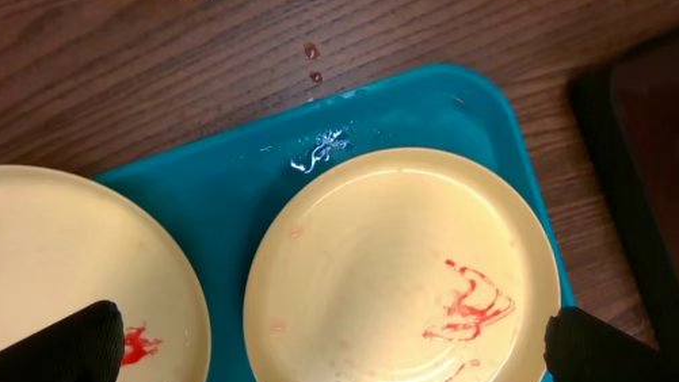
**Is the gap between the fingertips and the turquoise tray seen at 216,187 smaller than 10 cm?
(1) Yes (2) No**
(2)

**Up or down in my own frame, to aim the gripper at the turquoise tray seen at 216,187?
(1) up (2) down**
(2)

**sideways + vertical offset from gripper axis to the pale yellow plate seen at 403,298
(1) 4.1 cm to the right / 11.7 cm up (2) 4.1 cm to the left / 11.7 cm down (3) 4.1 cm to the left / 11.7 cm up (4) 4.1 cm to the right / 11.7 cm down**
(4)

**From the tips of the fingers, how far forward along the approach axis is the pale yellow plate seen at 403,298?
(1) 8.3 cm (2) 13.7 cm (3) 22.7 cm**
(2)

